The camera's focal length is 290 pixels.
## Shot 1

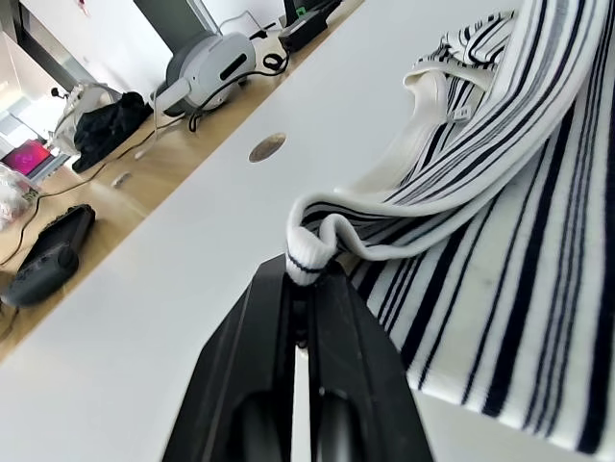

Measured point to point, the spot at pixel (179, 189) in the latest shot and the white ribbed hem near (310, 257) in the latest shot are fourteen inches apart.
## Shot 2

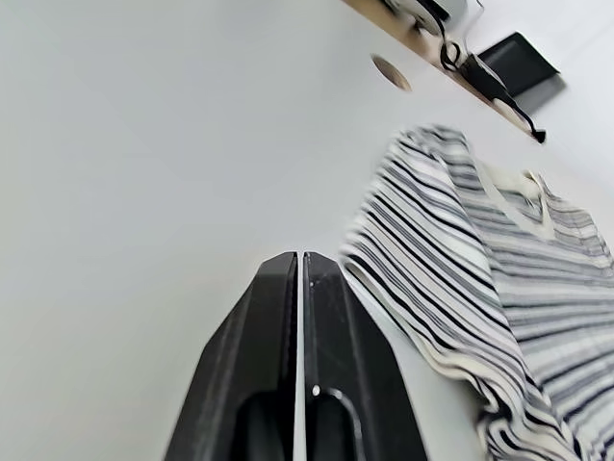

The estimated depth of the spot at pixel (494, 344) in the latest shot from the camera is five inches.
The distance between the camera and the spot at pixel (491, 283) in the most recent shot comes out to six inches.
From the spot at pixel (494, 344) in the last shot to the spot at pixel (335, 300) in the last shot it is five inches.
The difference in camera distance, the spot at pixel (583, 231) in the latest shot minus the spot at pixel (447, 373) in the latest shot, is nine inches.
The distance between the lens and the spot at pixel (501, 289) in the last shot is eight inches.
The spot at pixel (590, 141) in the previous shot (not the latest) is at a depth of five inches.
